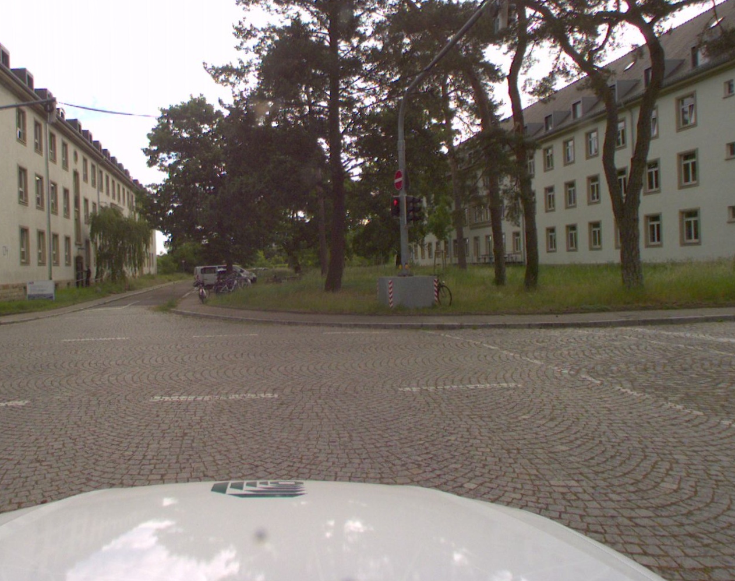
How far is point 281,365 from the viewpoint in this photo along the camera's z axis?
28.3ft

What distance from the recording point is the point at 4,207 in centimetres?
2632

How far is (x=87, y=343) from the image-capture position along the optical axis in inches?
438

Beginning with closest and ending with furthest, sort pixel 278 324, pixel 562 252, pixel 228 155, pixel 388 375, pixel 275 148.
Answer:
pixel 388 375
pixel 278 324
pixel 275 148
pixel 228 155
pixel 562 252

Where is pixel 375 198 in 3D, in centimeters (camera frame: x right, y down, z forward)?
(9, -377, 2393)

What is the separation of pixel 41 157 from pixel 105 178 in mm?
19199

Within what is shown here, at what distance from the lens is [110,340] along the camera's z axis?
11.6 meters

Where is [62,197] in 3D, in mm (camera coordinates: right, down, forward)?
(-21785, -6462, 36408)

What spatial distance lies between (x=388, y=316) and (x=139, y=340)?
736 centimetres

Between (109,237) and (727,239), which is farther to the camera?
(109,237)

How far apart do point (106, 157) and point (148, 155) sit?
25.3 m

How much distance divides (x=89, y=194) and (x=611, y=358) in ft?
148

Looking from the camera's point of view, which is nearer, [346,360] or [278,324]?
[346,360]

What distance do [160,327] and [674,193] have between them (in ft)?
118

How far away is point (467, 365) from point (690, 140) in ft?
119

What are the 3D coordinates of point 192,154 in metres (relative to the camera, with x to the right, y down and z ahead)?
(-11.39, -8.61, 34.46)

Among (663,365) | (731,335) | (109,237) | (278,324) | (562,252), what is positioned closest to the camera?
(663,365)

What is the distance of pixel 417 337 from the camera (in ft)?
39.5

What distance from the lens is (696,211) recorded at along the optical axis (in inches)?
1596

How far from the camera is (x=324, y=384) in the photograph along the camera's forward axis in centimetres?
736

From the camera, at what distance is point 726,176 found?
120ft

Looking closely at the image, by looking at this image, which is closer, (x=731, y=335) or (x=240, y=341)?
(x=240, y=341)

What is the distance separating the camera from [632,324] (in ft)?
49.0
